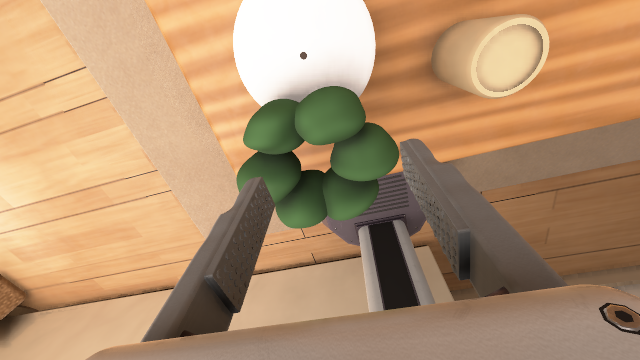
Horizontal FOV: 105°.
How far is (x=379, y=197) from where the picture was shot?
40.84 inches

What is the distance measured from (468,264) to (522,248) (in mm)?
19

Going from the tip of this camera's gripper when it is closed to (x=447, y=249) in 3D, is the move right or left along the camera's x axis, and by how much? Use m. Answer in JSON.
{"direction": "right", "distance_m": 0.035}

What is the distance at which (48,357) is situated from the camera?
1.52 m

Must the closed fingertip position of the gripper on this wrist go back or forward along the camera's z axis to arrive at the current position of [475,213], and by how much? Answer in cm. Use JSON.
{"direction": "back", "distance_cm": 7.4}

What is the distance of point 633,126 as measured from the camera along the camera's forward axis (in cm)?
107.3

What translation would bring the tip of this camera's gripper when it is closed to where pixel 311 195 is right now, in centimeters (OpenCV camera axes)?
(-1.6, 2.0, 10.7)

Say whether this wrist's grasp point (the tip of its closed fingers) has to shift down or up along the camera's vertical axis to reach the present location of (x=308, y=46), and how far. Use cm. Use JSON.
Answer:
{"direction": "up", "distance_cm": 12.4}

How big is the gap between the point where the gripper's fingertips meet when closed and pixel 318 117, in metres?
0.07

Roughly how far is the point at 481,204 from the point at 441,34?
335 millimetres

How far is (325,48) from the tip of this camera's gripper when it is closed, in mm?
152

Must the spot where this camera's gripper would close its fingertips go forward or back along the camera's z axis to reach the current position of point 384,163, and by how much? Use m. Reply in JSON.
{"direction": "forward", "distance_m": 0.069}

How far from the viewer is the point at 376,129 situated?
229mm

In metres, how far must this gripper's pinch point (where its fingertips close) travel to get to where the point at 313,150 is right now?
0.27

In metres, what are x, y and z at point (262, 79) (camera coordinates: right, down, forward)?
(-0.059, -0.103, 0.253)

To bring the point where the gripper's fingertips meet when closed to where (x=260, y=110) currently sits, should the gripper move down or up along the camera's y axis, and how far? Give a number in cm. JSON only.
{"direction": "up", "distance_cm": 5.6}

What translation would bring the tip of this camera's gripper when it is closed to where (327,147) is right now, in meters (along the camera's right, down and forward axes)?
(0.005, -0.049, 0.262)

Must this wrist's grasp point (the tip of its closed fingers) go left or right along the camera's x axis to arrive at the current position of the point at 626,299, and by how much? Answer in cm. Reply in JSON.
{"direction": "right", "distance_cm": 3.7}

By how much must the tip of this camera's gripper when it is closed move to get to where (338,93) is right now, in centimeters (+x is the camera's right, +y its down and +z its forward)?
(0.8, -6.7, 5.8)

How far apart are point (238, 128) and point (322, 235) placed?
46.47 inches
